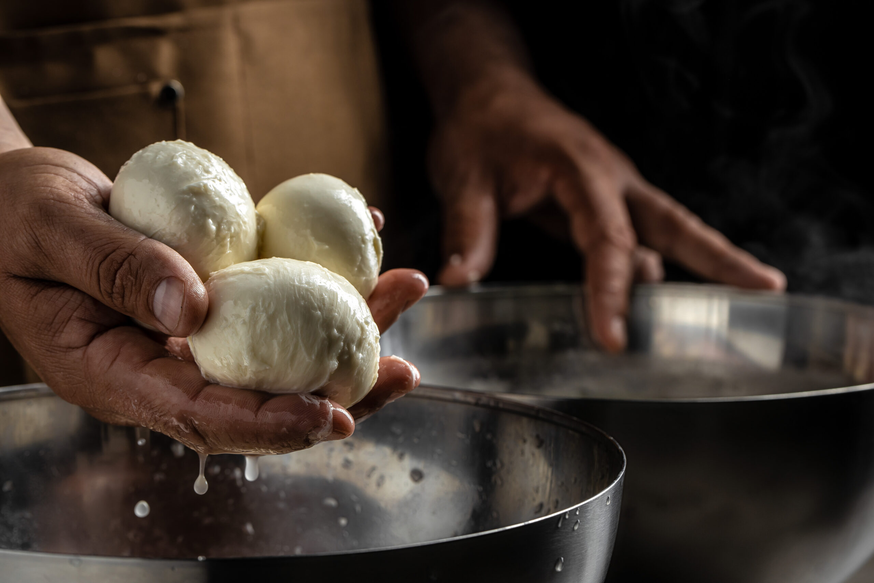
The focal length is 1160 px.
Operator: Which one is more in the foreground, the mozzarella ball near <287, 330> or pixel <53, 437>?
Robot: The mozzarella ball near <287, 330>.
Operator: Guess how far pixel <158, 159> is from the lens. I need it in centimeters. Round it.
Robot: About 45 cm.
Operator: Is it more than 20 cm from the camera to pixel <1, 240>?
Robot: Yes.
